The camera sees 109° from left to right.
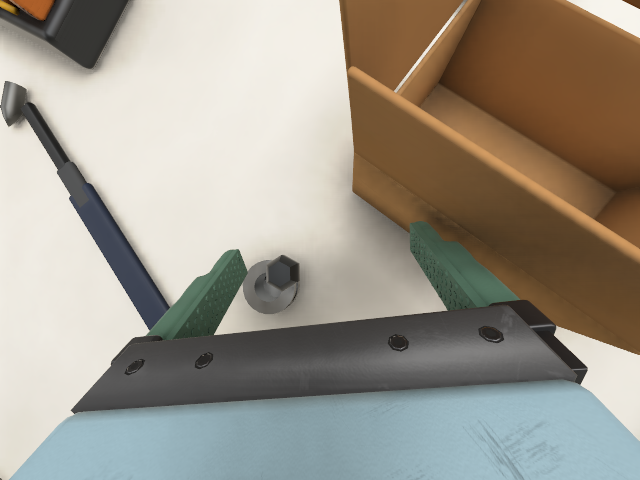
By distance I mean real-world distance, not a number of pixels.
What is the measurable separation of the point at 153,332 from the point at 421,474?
10.2 centimetres

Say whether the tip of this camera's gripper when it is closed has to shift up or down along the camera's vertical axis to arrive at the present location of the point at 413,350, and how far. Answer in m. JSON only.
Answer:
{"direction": "down", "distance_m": 0.019}

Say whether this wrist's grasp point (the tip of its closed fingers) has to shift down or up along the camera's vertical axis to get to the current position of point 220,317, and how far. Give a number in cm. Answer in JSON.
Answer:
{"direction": "down", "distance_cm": 3.5}

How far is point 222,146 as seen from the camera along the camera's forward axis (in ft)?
0.793

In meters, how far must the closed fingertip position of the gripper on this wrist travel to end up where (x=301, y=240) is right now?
0.076

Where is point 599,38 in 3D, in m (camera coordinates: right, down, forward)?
(0.151, -0.109, 0.125)

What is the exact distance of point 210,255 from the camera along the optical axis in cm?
23.7

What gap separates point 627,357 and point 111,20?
0.594m

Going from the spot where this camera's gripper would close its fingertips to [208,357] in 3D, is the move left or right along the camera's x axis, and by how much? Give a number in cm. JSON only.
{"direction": "left", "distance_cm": 3.2}

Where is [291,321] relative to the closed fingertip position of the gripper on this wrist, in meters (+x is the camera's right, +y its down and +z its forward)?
(-0.030, 0.073, 0.070)

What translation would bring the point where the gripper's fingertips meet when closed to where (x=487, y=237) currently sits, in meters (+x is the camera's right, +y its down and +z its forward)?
(0.073, -0.007, -0.049)

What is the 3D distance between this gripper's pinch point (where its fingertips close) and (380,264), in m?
0.084

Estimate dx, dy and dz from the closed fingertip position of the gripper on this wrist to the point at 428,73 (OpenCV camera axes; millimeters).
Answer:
(71, -118, 2)

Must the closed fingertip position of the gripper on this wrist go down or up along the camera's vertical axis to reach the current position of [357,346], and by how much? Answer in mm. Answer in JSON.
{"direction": "down", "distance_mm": 20}

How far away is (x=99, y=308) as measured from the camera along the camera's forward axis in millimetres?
250

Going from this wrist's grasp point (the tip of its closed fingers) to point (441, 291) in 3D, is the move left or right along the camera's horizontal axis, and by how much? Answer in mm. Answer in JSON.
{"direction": "right", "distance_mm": 54}

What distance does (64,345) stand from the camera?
0.831 feet

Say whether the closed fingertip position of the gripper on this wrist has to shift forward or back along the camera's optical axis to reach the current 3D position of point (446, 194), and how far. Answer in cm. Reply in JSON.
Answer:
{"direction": "back", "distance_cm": 6.0}

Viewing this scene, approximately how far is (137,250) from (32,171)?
0.171m

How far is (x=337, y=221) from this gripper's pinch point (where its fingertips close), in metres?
0.075
